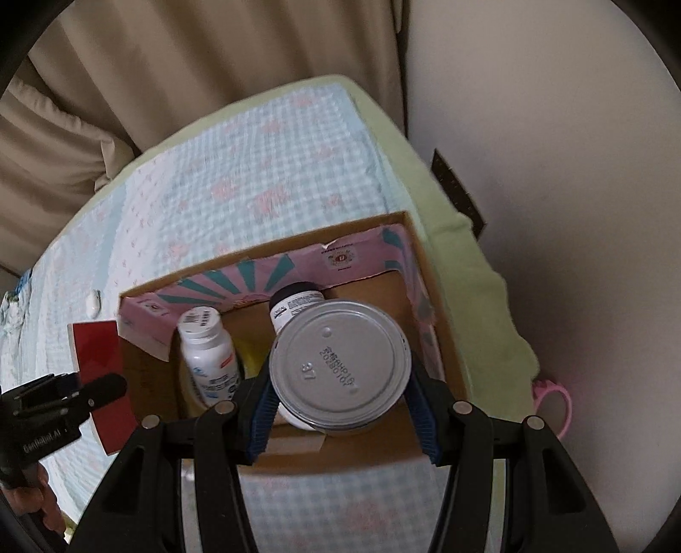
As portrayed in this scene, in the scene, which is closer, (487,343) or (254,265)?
(254,265)

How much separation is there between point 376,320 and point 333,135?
35.6 centimetres

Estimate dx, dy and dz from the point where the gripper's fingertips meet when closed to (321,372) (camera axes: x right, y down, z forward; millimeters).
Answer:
(-8, -8, -39)

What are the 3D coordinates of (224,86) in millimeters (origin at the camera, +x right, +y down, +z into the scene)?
(-310, -550, 486)

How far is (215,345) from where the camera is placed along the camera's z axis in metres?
0.193

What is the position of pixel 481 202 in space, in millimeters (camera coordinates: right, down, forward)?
(279, -177, 442)

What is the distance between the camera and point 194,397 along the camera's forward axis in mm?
224

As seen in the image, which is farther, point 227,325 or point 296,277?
point 227,325

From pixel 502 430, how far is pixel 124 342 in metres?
0.319

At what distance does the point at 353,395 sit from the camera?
0.279 ft

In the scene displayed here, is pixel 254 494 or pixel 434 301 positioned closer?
pixel 434 301

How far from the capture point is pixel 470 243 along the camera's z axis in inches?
11.39

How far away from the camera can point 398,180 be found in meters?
0.307

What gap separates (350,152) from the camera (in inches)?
13.08

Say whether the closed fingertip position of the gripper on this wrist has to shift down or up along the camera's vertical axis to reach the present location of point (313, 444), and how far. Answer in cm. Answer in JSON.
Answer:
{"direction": "down", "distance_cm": 7.8}

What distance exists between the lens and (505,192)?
35.3 cm

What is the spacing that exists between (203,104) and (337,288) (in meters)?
0.664

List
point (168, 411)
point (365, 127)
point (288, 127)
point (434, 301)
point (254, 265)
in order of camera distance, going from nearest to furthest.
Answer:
point (434, 301)
point (254, 265)
point (168, 411)
point (365, 127)
point (288, 127)

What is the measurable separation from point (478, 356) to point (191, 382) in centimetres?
30.0

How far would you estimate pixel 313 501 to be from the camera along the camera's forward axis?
0.658 feet

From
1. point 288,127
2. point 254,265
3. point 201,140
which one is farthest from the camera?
point 201,140

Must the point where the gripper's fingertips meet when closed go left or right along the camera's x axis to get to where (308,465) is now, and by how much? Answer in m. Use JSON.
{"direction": "left", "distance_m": 0.021}

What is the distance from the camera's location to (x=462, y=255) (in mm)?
283

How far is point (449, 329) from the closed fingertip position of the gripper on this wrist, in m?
0.071

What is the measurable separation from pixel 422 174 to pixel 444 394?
33.5 cm

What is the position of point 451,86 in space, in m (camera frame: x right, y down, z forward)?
(0.214, -0.393, 0.350)
